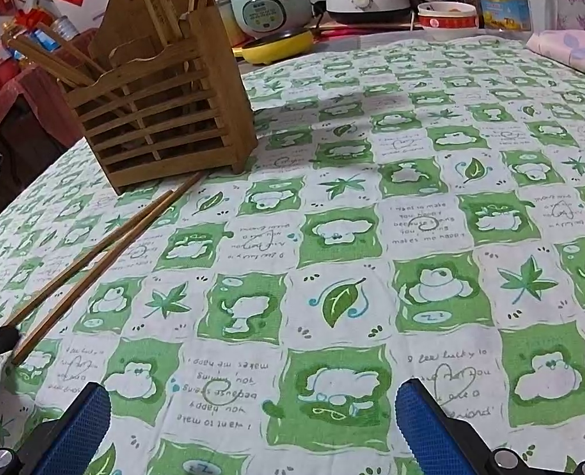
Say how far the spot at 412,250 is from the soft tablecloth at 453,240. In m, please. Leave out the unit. 0.024
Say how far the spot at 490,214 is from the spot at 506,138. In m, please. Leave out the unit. 0.105
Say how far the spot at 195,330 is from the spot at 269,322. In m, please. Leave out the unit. 0.038
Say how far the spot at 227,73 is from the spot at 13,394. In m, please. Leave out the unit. 0.282
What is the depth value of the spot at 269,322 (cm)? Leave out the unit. 15.8
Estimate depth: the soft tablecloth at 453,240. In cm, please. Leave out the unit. 16.9
